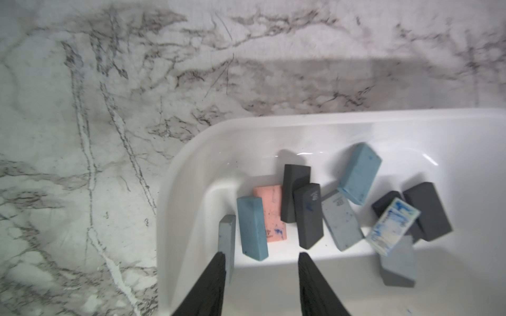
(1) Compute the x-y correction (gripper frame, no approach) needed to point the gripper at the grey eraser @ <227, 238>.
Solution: left by 25 mm and down by 25 mm
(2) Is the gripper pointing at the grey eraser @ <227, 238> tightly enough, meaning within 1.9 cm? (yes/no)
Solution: no
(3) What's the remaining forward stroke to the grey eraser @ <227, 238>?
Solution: about 36 mm
